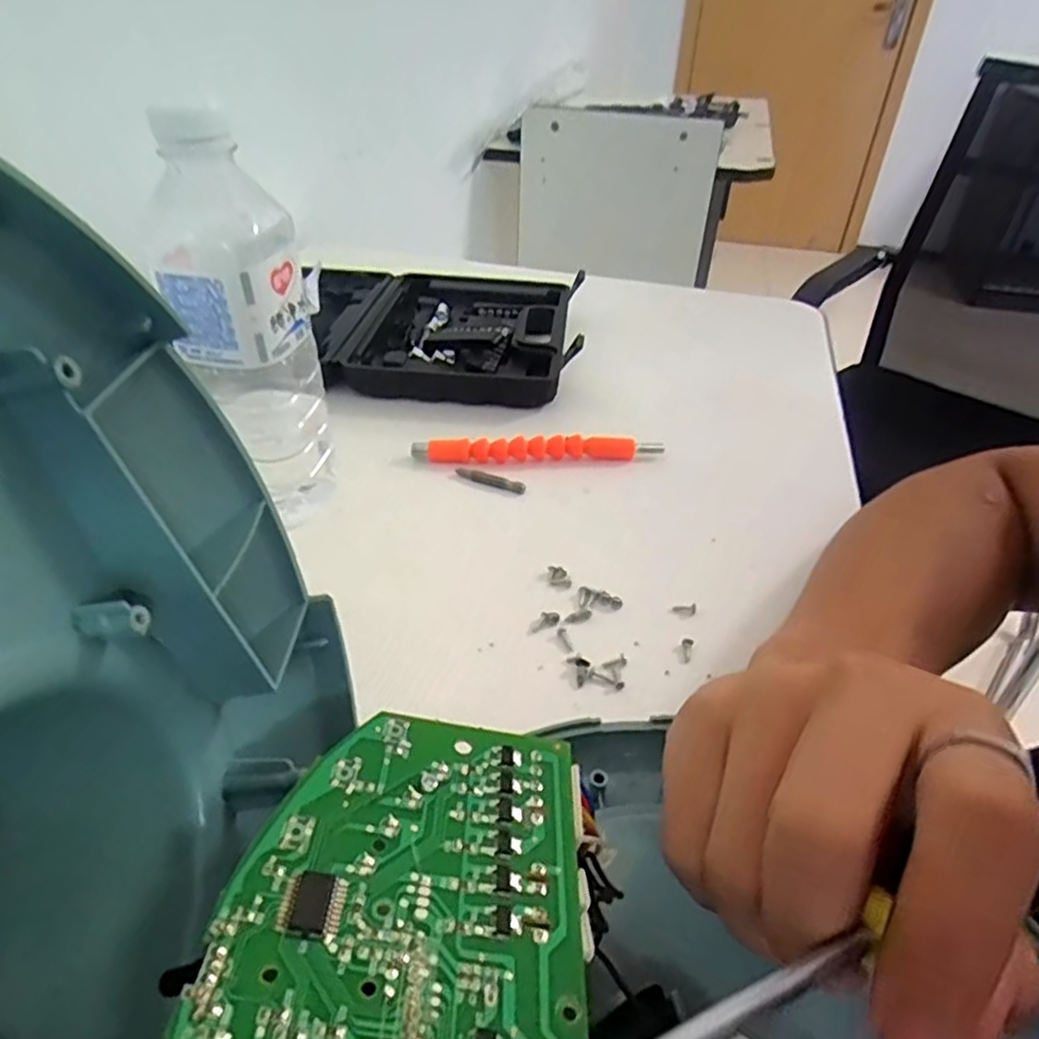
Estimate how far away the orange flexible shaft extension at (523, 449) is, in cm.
46.5
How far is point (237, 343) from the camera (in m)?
0.324
